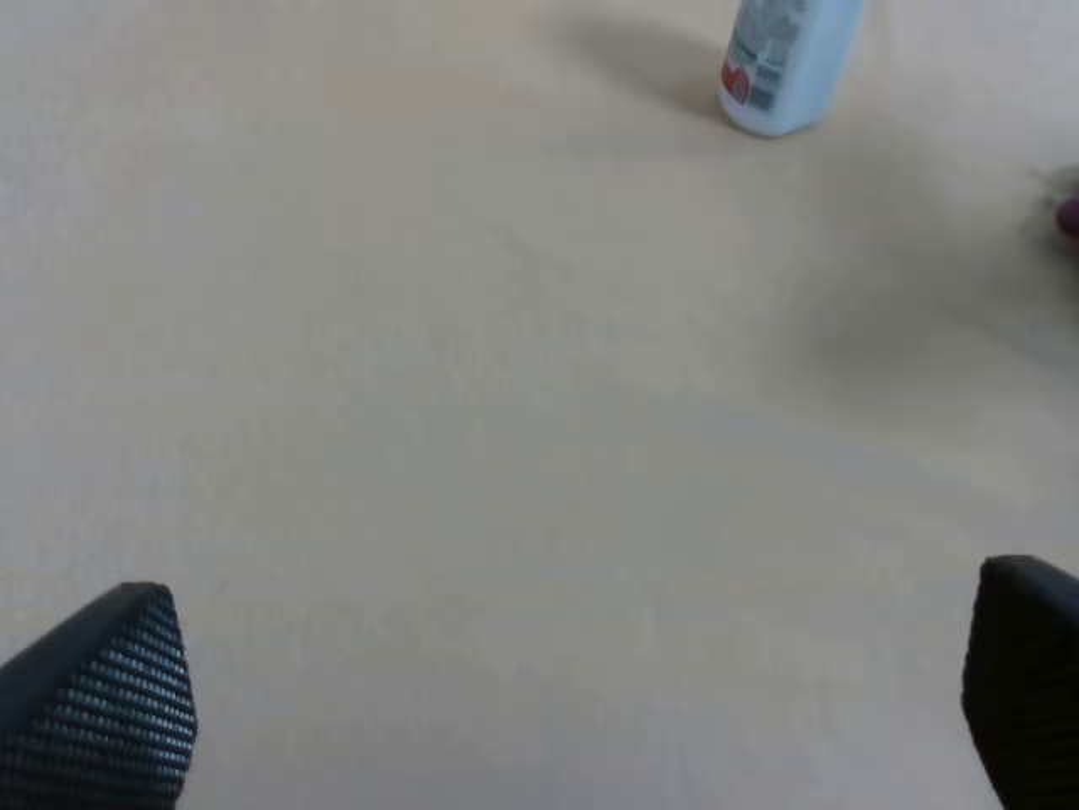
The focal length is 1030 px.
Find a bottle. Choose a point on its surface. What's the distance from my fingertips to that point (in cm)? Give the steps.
Where the fingertips would meet: at (575, 645), depth ≈ 12.0 cm
Bottle: at (788, 49), depth ≈ 49.0 cm
Ahead = object depth - fingertip depth = 49.0 - 12.0 = 37.0 cm
Right of the fingertips ≈ 11.2 cm
Down from the fingertips ≈ -19.6 cm
Total distance = √(ahead² + right² + down²) = √(37.0² + 11.2² + (-19.6)²) = 43.3 cm
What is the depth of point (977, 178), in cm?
52.2
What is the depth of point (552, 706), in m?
0.362
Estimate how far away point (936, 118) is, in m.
0.545
